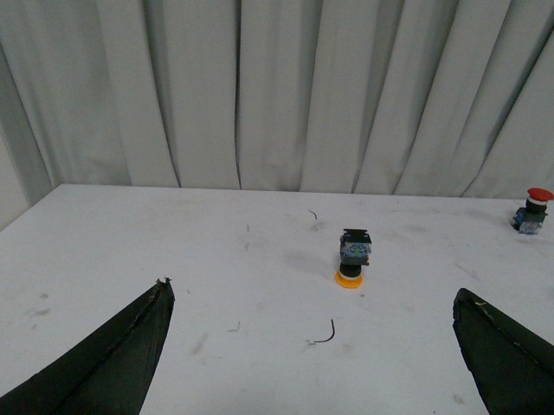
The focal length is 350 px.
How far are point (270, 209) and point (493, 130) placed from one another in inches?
17.01

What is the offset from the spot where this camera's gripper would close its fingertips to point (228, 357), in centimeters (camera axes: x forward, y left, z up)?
(27.4, 6.3, -13.7)

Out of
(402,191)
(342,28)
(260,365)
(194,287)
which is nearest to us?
(260,365)

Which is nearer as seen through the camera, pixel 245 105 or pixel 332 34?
pixel 332 34

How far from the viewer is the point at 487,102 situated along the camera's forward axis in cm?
58.5

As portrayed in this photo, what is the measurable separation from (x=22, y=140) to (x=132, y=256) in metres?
0.309

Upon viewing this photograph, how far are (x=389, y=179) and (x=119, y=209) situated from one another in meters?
0.520

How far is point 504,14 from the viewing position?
19.53 inches

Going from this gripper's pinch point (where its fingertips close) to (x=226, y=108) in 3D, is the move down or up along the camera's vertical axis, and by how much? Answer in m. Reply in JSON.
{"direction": "up", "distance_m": 0.198}

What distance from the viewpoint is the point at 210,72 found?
0.551 m

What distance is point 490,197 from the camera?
718 millimetres

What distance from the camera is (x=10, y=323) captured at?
404 millimetres

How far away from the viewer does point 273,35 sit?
1.710ft

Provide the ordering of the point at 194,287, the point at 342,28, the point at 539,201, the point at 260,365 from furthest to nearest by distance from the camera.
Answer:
the point at 539,201 → the point at 342,28 → the point at 194,287 → the point at 260,365

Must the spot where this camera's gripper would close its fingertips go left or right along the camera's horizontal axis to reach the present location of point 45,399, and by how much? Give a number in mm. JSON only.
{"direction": "left", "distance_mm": 49}

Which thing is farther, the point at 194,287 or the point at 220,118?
the point at 220,118

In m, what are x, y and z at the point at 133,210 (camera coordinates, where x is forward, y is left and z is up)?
(0.626, 0.262, 0.003)

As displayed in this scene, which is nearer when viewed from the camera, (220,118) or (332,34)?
(332,34)

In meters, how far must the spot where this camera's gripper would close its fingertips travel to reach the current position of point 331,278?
0.404

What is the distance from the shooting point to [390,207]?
0.675m

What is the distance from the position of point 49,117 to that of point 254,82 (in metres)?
0.375

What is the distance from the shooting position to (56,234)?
22.01 inches

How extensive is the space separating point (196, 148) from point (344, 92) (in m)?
0.283

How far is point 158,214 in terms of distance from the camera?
618mm

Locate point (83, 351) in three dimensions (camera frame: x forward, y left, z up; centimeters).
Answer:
(7.0, 4.0, -2.8)

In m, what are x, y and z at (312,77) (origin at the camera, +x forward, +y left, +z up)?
(0.568, -0.057, 0.223)

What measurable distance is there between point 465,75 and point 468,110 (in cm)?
6.2
